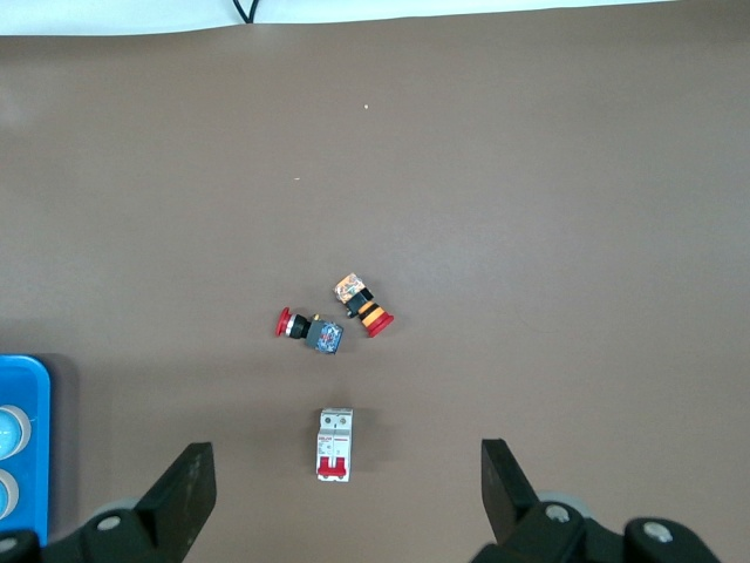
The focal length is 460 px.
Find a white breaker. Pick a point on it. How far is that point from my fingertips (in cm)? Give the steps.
Where the fingertips would meet: pixel (347, 448), depth ≈ 16.4 cm
White breaker: pixel (335, 443), depth ≈ 50.2 cm
Ahead = object depth - fingertip depth = 50.2 - 16.4 = 33.8 cm
Right of the fingertips ≈ -3.6 cm
Down from the fingertips ≈ 11.8 cm
Total distance = √(ahead² + right² + down²) = √(33.8² + (-3.6)² + 11.8²) = 36.0 cm
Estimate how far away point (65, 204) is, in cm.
57.4
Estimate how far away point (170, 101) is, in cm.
58.0
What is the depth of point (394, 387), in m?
0.567
